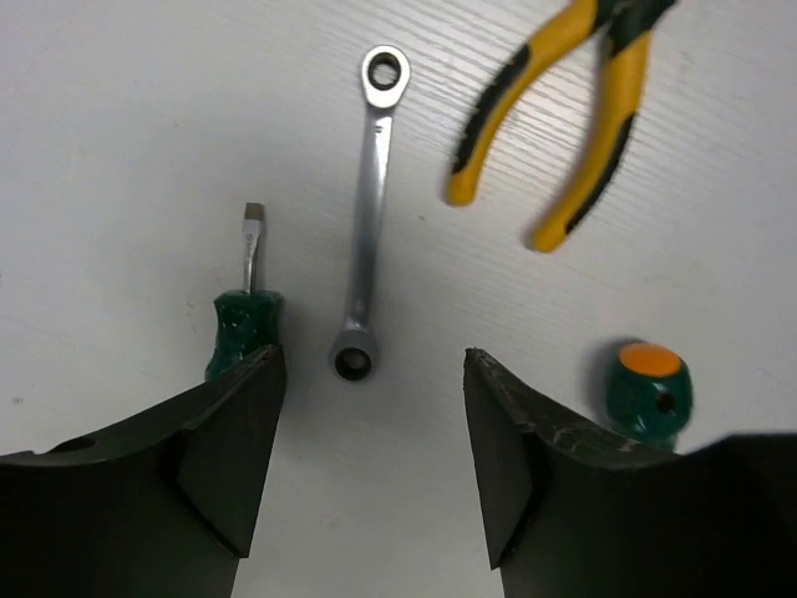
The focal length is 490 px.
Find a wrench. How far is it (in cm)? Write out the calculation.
Location: (353, 355)
Endpoints: (349, 380), (388, 47)
Span in pixels = √((388 − 349)² + (380 − 47)²) = 335 px
Actual span ≈ 13.6 cm
Distance from the camera = focal length × actual span ÷ span in pixels = 490 × 13.6 ÷ 335 = 19.9 cm
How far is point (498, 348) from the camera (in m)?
0.217
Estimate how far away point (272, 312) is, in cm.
20.3
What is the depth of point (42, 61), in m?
0.194
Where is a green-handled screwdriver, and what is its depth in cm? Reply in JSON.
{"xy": [247, 312], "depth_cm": 19.5}
